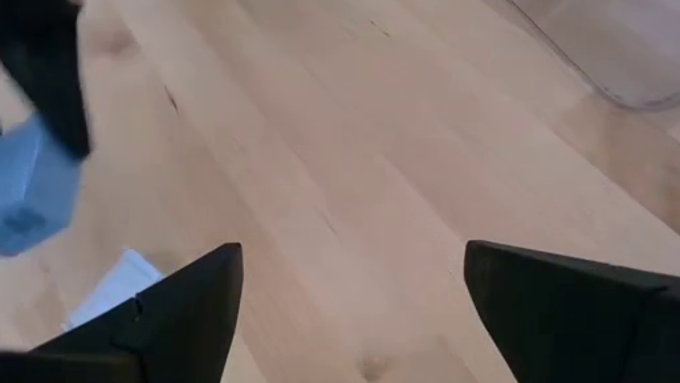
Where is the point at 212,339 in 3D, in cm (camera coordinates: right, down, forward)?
(-2.5, 2.9, 8.3)

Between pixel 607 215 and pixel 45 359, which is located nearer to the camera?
pixel 45 359

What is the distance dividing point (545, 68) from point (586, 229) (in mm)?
117

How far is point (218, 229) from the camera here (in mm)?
287

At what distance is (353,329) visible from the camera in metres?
0.251

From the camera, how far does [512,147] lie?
28.3 centimetres

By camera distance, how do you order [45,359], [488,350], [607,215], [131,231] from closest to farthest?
[45,359] < [488,350] < [607,215] < [131,231]

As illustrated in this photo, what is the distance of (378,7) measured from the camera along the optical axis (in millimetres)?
346

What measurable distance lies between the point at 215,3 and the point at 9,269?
0.883 feet

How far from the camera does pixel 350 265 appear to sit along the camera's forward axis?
266 millimetres

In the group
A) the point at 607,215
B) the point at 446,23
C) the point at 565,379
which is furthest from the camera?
the point at 446,23

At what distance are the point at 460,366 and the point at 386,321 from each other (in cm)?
4.6

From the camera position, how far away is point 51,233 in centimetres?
20.3

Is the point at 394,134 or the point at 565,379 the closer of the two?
the point at 565,379

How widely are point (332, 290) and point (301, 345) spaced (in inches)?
1.42

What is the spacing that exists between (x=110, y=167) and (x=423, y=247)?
9.40 inches

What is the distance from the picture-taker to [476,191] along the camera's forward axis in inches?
10.80

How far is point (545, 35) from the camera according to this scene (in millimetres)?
314

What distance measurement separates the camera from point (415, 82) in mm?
313

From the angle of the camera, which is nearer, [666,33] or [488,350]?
[488,350]

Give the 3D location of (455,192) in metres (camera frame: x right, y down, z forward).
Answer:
(0.072, 0.001, 0.276)

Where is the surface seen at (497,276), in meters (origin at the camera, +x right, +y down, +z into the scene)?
(0.033, 0.018, 0.093)

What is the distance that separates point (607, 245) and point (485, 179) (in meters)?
0.076
